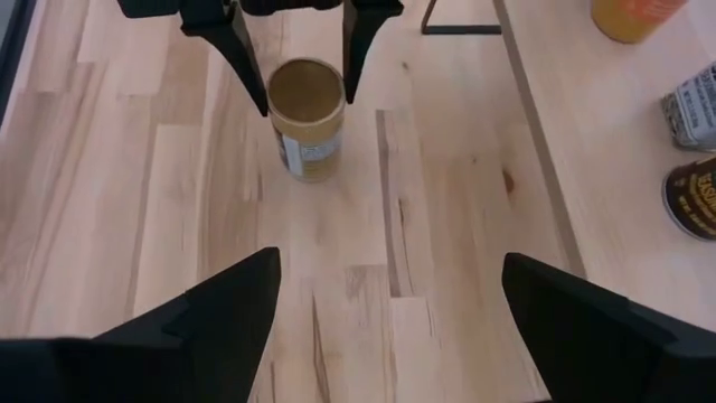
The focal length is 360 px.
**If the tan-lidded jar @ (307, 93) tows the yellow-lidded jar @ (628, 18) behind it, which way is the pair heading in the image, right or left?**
left

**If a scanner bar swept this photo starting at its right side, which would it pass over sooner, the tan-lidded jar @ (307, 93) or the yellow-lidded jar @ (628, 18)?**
the yellow-lidded jar

